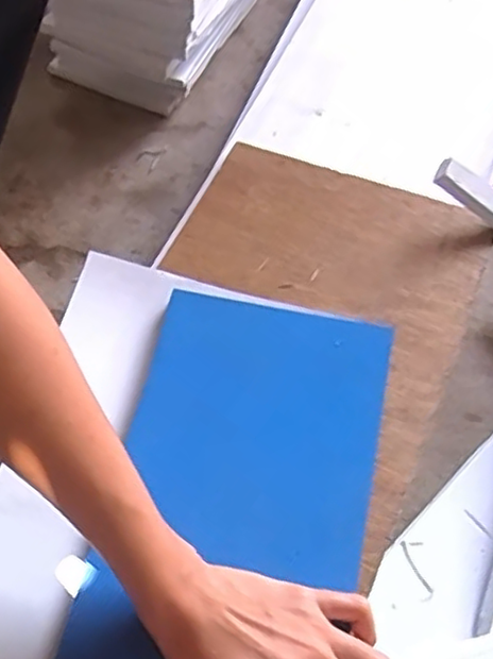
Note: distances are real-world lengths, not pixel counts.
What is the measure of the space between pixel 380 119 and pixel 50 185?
1.080 ft

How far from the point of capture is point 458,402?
23.04 inches

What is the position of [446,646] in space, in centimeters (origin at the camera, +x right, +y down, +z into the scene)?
(11.9, 19.2, 42.7)

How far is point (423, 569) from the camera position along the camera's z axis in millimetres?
492

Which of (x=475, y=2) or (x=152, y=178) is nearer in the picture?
(x=152, y=178)

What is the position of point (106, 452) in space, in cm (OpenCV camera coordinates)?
(-6.8, 6.0, 32.5)

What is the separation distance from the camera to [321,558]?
1.273 ft

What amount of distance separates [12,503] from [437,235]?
376 millimetres

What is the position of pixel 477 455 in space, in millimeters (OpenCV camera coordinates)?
(178, 99, 560)

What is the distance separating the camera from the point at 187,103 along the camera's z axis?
739 mm

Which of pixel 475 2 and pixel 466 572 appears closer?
pixel 466 572

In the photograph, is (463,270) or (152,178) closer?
(463,270)

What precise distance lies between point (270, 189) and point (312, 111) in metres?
0.13

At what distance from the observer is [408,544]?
50.1cm

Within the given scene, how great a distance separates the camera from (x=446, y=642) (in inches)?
16.93

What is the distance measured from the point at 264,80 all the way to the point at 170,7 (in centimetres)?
10.9

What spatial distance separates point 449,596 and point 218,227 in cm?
31.5

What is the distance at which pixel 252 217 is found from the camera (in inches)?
21.99

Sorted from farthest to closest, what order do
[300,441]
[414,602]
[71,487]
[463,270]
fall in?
[463,270]
[414,602]
[300,441]
[71,487]

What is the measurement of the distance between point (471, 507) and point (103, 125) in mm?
503

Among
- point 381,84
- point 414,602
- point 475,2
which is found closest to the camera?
point 414,602

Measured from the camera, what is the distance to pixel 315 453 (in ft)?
1.40

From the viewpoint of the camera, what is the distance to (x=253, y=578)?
372 millimetres
